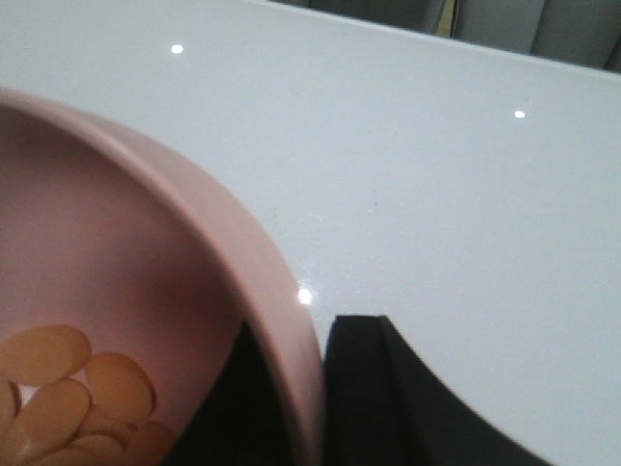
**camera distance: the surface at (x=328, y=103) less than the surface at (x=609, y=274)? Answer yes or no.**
no

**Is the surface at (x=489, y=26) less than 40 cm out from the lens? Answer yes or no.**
no

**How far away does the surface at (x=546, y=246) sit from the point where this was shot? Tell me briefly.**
Maybe 41.1 cm.

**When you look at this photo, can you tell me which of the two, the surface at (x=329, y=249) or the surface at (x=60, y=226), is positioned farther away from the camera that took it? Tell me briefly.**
The surface at (x=329, y=249) is the more distant one.

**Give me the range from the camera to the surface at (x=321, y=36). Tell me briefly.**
59.3 cm.

